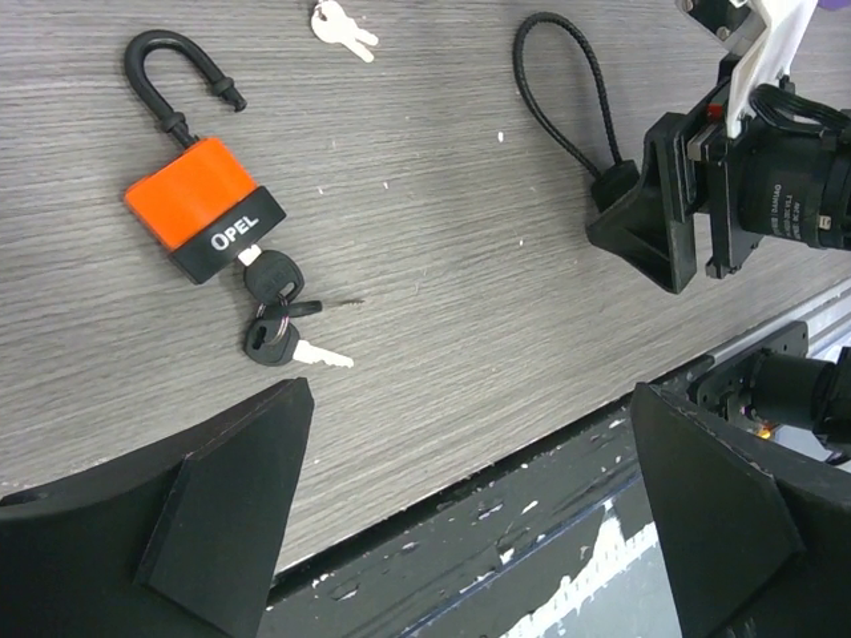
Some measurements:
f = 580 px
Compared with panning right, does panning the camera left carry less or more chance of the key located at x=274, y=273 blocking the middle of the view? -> More
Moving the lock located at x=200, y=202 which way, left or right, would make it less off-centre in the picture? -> Right
